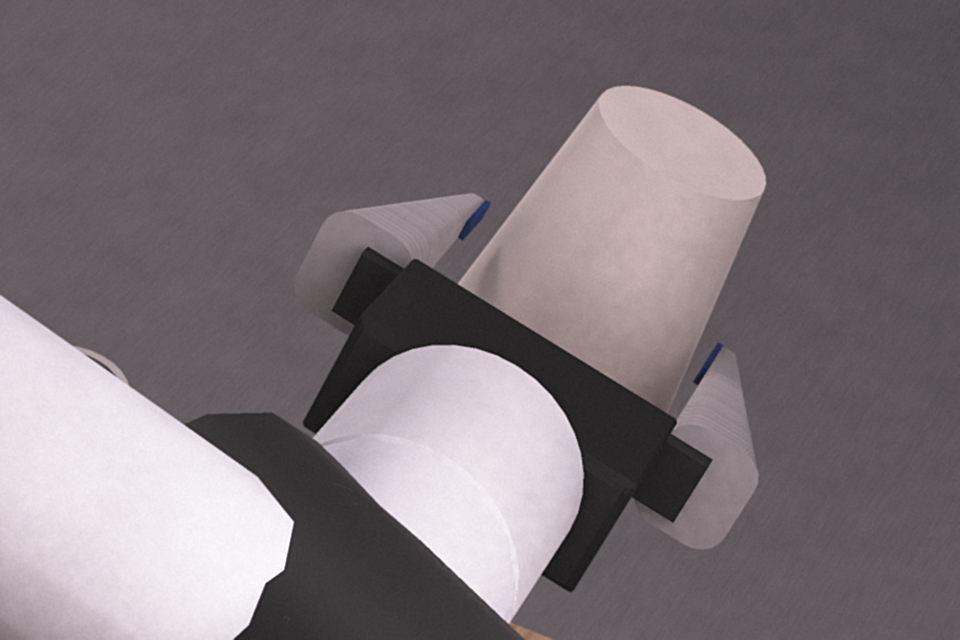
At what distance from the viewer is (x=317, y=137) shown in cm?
297.7

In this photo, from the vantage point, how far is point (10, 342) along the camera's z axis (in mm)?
693

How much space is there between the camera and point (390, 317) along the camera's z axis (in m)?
0.874

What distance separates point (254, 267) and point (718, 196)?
1.864 metres

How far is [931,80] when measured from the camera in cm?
307.9

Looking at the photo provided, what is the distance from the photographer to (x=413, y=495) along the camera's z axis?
77.4 centimetres

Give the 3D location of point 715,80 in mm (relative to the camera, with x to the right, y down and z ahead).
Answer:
(243, -247, 3071)

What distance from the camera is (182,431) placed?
2.377ft

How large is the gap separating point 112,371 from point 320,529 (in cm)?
46.0

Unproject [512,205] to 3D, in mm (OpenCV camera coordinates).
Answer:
(32, -111, 2895)

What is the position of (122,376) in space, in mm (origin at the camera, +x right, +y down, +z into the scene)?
(-140, 22, 1168)

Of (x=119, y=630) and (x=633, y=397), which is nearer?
(x=119, y=630)

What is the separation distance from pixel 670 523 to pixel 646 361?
0.271 ft

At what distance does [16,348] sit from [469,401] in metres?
0.169

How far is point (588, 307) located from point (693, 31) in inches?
86.19

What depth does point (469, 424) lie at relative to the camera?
2.673 ft

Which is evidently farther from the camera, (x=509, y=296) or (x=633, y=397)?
(x=509, y=296)

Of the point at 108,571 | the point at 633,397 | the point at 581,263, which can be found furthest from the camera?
the point at 581,263

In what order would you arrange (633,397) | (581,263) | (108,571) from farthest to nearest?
1. (581,263)
2. (633,397)
3. (108,571)

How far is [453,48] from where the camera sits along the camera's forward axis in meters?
3.107

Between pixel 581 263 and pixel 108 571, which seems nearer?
pixel 108 571

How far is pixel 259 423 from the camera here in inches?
30.06

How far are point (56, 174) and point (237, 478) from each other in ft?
7.321
